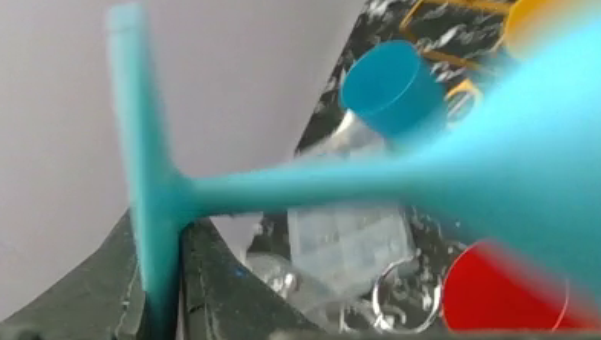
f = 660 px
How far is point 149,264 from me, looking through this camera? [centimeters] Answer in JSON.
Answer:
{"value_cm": 10.5}
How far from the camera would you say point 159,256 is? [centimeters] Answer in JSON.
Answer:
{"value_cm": 11.3}
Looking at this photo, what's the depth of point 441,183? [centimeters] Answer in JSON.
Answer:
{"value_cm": 12.8}
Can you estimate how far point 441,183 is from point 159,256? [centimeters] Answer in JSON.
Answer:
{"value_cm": 5.3}
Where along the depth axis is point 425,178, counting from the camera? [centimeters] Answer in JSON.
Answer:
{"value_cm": 12.9}
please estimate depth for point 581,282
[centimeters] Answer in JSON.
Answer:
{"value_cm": 12.9}
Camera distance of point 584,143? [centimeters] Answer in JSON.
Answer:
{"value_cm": 11.9}
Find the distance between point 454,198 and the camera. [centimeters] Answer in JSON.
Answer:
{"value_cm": 12.9}
